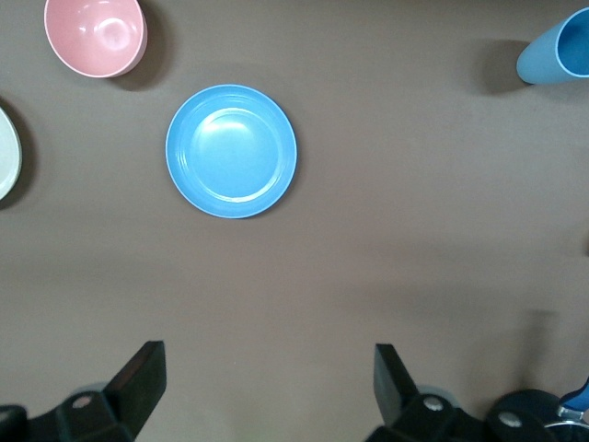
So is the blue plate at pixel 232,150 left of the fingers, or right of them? The answer is left.
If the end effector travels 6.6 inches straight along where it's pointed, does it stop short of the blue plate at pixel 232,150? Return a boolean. True
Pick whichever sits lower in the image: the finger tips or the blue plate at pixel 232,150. The finger tips are lower in the image.
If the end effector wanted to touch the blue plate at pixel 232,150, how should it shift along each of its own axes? It's 3.4 inches to the left, 4.9 inches up and 16.0 inches forward.
